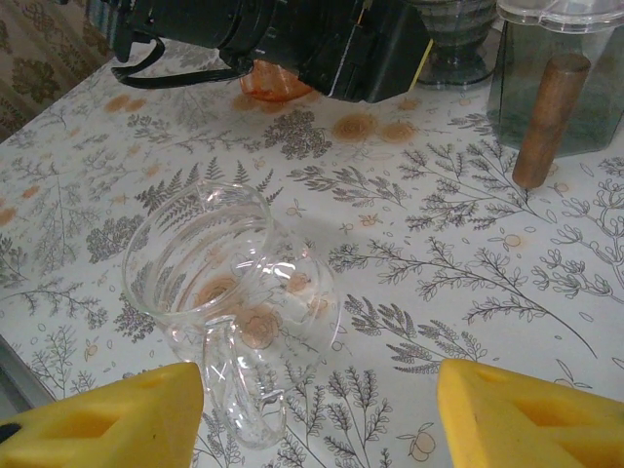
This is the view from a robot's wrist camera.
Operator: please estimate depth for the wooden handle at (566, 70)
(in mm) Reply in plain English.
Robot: The estimated depth of the wooden handle at (566, 70) from the camera is 185 mm.
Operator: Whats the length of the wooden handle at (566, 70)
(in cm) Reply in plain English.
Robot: Tip to tip, the wooden handle at (566, 70) measures about 8.0 cm.
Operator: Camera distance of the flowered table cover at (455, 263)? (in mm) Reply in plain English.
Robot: The camera is separated from the flowered table cover at (455, 263) by 241 mm.
